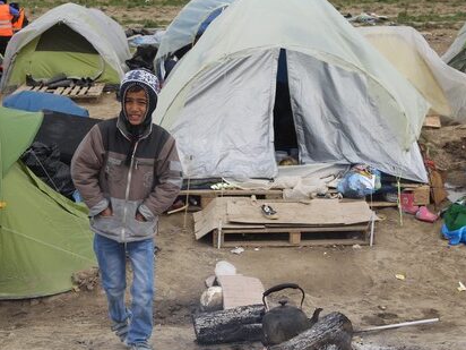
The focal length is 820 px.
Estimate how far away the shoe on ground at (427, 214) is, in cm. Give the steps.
Edge pixels: (417, 209), (436, 220)
True size across the view ≈ 24.2 cm
Size in the image = √((436 − 417)² + (220 − 209)²) = 22 px
Depth = focal length × true size ÷ size in the image = 820 × 24.2 ÷ 22 = 902.0 cm
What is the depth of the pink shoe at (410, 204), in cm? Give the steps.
Edge pixels: (409, 191), (409, 213)
True size across the view ≈ 24.8 cm
Size in the image = 213 − 191 = 22 px
Depth = focal length × true size ÷ size in the image = 820 × 24.8 ÷ 22 = 924.4 cm
